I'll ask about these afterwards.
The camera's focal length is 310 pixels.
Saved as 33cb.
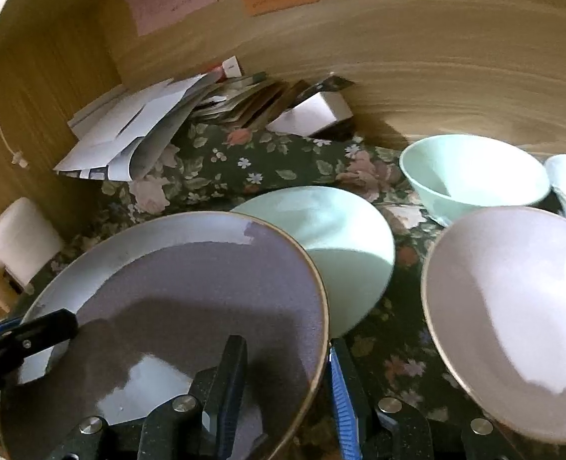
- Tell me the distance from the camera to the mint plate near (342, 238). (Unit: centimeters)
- 26.4 centimetres, roughly.
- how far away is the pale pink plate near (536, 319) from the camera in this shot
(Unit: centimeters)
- Its depth is about 15.0 centimetres.
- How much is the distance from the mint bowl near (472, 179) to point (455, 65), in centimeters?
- 12.1 centimetres
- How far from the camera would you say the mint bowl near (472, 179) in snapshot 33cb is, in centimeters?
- Around 27.9 centimetres.
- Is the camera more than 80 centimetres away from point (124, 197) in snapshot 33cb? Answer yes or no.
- no
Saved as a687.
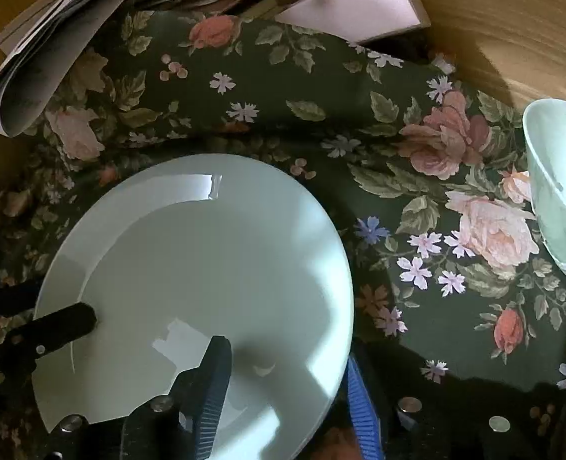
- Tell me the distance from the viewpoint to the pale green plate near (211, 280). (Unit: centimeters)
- Around 13.4 centimetres.
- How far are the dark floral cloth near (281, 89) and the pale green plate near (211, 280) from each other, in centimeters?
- Looks like 10.2 centimetres.
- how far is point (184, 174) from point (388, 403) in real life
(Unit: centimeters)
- Just about 14.0 centimetres.
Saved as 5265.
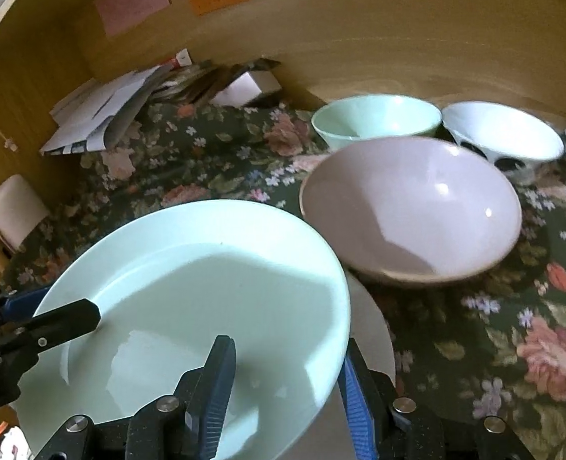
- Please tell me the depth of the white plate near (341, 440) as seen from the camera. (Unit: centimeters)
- 12.1 centimetres or so.
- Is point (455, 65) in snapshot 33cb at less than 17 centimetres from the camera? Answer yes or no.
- no
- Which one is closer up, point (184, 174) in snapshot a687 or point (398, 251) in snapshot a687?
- The closer one is point (398, 251) in snapshot a687.
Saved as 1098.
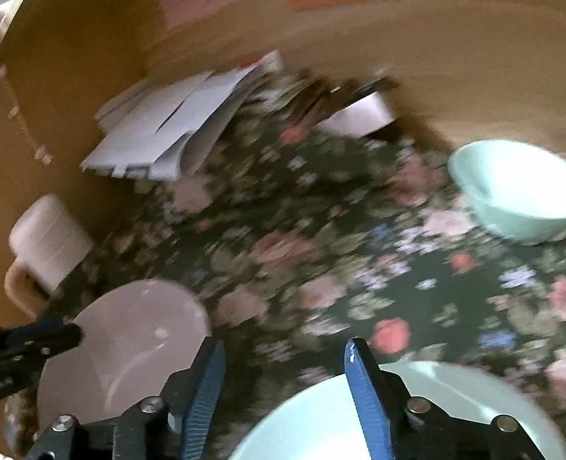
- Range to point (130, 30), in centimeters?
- It's roughly 36.8 centimetres from the lens.
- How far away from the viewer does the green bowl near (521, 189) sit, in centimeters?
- Somewhere near 25.8 centimetres.
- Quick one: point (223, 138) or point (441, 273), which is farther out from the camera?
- I'd go with point (223, 138).
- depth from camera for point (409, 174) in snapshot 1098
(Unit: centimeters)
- The camera is 28.2 centimetres from point (409, 174) in snapshot 1098.
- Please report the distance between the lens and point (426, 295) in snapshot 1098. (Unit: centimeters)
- Roughly 21.1 centimetres from the viewpoint.
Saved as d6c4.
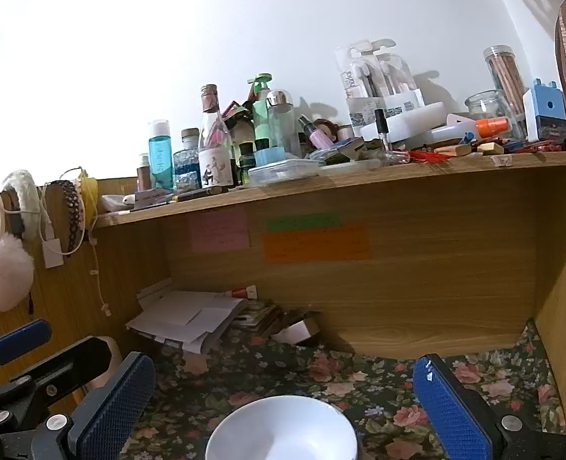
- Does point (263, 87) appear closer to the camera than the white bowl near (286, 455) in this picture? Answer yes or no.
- no
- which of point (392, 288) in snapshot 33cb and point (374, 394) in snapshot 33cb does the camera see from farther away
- Point (392, 288) in snapshot 33cb is deeper.
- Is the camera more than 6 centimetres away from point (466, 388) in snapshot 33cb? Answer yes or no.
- yes
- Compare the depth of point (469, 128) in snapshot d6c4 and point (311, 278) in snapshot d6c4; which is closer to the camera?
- Point (469, 128) in snapshot d6c4, I think.
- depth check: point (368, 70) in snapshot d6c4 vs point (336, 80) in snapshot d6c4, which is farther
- Looks like point (336, 80) in snapshot d6c4.
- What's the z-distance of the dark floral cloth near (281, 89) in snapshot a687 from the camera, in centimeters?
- That's 15.1 centimetres.
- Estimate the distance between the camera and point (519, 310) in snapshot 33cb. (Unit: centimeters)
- Roughly 15.9 centimetres from the viewpoint.
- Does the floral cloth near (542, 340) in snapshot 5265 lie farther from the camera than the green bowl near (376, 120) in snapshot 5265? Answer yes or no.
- no
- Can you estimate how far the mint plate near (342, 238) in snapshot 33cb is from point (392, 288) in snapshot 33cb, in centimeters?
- Roughly 6.8 centimetres in a straight line.
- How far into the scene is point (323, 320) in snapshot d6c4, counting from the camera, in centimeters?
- Close to 58.7 centimetres.
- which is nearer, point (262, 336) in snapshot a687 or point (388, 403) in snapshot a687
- Point (388, 403) in snapshot a687 is in front.
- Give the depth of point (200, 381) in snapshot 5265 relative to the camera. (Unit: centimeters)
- Looks like 8.1 centimetres.
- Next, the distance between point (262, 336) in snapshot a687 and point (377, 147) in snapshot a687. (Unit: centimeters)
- roughly 11.3 centimetres
